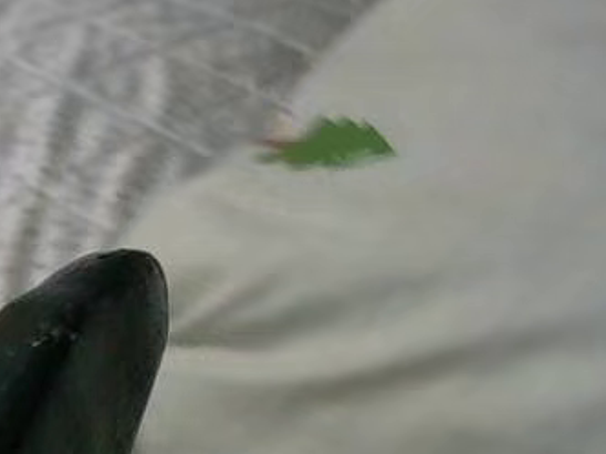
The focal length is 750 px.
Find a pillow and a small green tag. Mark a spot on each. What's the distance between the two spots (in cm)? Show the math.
Pillow: pixel (533, 356), depth ≈ 20.9 cm
Small green tag: pixel (334, 143), depth ≈ 27.4 cm
Difference in the image plane ≈ 8.9 cm
Depth difference = 27.4 - 20.9 = 6.5 cm
Distance = √(difference in the image plane² + depth difference²) = √(8.9² + 6.5²) = 11.0 cm
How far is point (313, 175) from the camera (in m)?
0.259
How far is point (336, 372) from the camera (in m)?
0.221
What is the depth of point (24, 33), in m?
0.605
